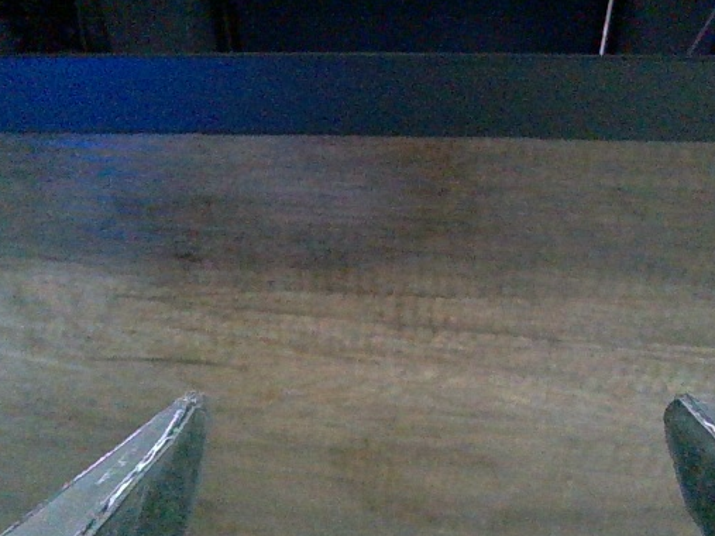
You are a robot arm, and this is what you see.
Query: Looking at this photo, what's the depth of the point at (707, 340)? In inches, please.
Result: Estimated at 8.1 inches.
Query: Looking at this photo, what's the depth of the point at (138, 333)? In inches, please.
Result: Estimated at 9.4 inches.
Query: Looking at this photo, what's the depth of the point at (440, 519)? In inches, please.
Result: Estimated at 10.4 inches.
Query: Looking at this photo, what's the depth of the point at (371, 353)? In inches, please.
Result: Estimated at 9.0 inches.
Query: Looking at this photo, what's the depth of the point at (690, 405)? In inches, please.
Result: Estimated at 3.6 inches.
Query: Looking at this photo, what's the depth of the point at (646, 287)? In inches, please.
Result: Estimated at 7.9 inches.
